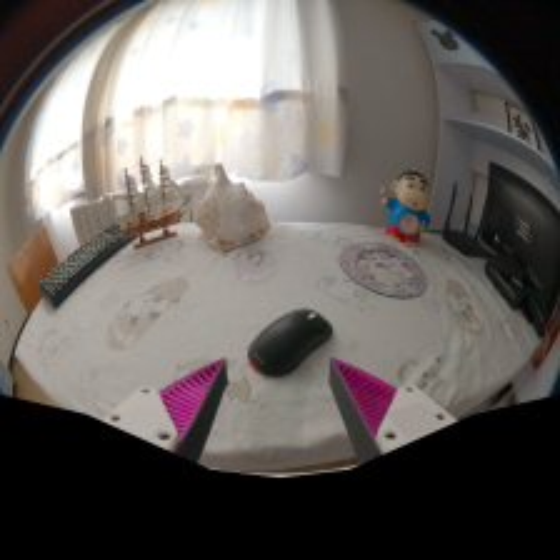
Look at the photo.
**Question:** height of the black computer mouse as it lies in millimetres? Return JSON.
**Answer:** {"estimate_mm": 32}

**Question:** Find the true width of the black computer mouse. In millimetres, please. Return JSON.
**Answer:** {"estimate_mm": 61}

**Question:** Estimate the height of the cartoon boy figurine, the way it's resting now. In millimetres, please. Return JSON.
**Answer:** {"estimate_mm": 202}

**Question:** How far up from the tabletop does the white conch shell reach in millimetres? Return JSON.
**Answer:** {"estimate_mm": 146}

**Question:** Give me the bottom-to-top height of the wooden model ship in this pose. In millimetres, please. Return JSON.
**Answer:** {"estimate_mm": 164}

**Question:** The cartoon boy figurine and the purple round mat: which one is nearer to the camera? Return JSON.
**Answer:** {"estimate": "purple round mat"}

